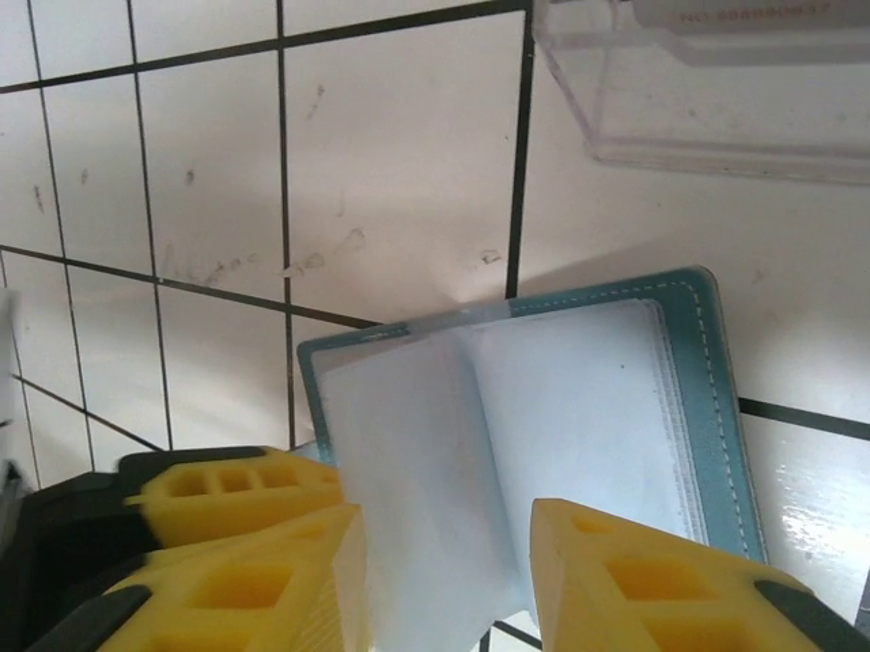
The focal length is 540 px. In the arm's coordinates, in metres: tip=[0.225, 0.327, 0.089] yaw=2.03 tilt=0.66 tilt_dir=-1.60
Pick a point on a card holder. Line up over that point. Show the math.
Card holder: at (612, 408)
Where the gripper would land: (579, 423)
Gap right in the picture ≈ 0.008 m
Gap up in the picture ≈ 0.006 m
Picture right, in the arm's axes = (cos(yaw), sin(yaw)) = (cos(2.03), sin(2.03)) = (-0.443, 0.896)
Picture up, in the arm's axes = (-sin(yaw), cos(yaw)) = (-0.896, -0.443)
Move = gap right × picture right + gap up × picture up = 0.008 × (-0.443, 0.896) + 0.006 × (-0.896, -0.443) = (-0.009, 0.005) m
New position = tip + move = (0.225, 0.327) + (-0.009, 0.005) = (0.216, 0.332) m
Distance to move = √((-0.009)² + 0.005²) = 0.010 m
Lined up before the move (within 0.02 m)? 0.010 < 0.02, so yes
